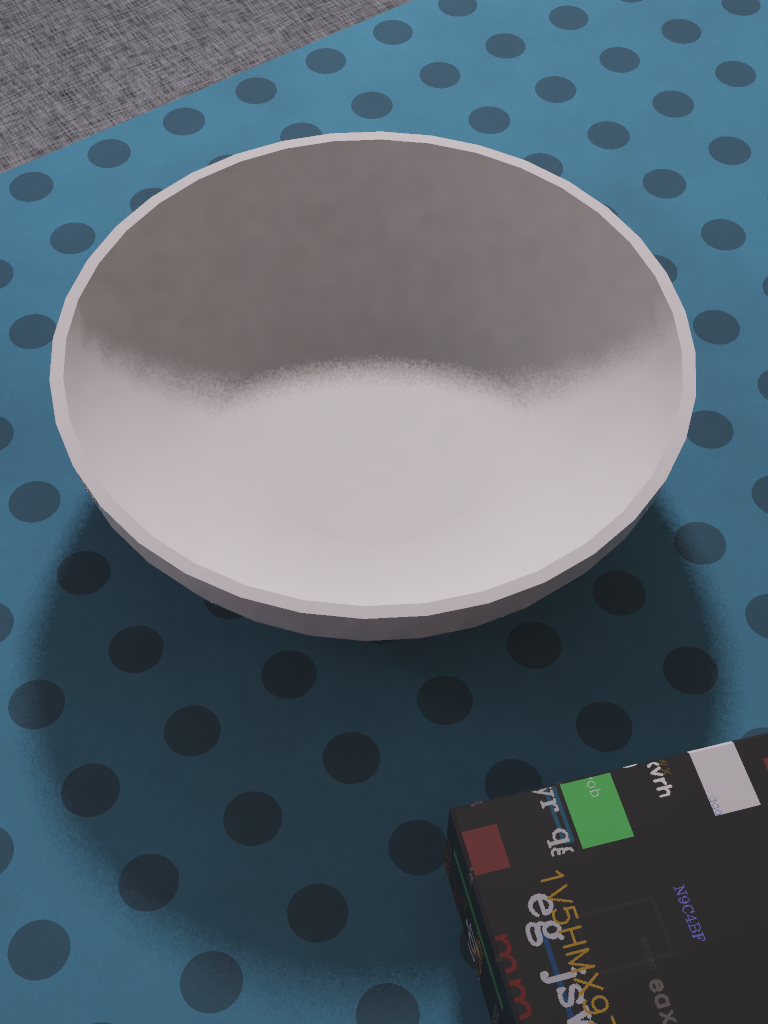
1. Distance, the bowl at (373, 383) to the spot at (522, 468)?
roughly 45 millimetres
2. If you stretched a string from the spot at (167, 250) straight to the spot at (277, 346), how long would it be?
Close to 37 millimetres.
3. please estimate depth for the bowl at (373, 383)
The camera is 388 millimetres from the bowl at (373, 383).
